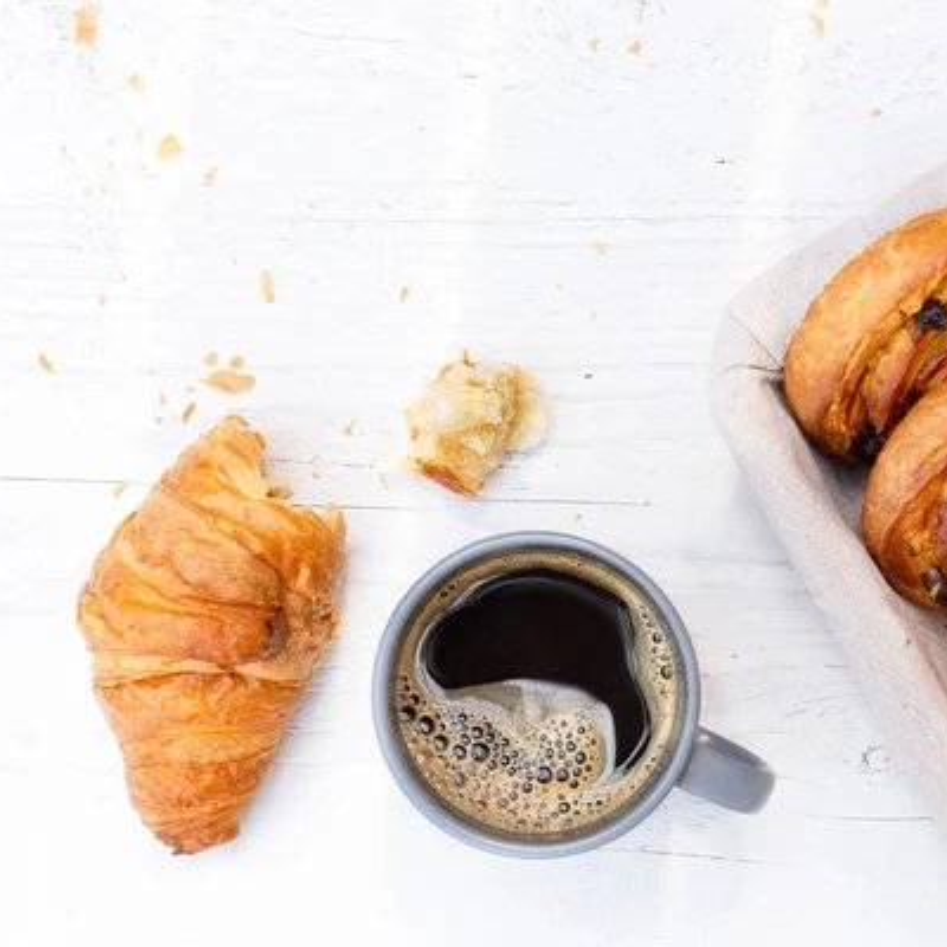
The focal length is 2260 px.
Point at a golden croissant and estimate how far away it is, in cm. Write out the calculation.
Position in the image: (207, 635)
Edge pixels: (174, 848), (245, 422)
Size in pixels = √((245 - 174)² + (848 - 422)²) = 432 px
Actual size ≈ 12.6 cm
Depth = focal length · actual size / size in pixels = 2260 · 12.6 / 432 = 65.9 cm
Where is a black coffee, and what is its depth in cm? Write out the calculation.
Position in the image: (538, 694)
Edge pixels: (493, 829), (585, 557)
Size in pixels = √((585 - 493)² + (829 - 557)²) = 287 px
Actual size ≈ 8.2 cm
Depth = focal length · actual size / size in pixels = 2260 · 8.2 / 287 = 64.6 cm
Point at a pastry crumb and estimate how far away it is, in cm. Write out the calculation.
Position in the image: (474, 422)
Edge pixels: (417, 469), (531, 375)
Size in pixels = √((531 - 417)² + (469 - 375)²) = 148 px
Actual size ≈ 4.4 cm
Depth = focal length · actual size / size in pixels = 2260 · 4.4 / 148 = 67.2 cm
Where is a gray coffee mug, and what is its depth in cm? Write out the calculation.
Position in the image: (680, 761)
Edge pixels: (382, 638), (770, 794)
Size in pixels = √((770 - 382)² + (794 - 638)²) = 418 px
Actual size ≈ 11.4 cm
Depth = focal length · actual size / size in pixels = 2260 · 11.4 / 418 = 61.6 cm
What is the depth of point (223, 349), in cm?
69.7
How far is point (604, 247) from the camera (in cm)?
69.6
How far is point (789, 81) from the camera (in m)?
0.70
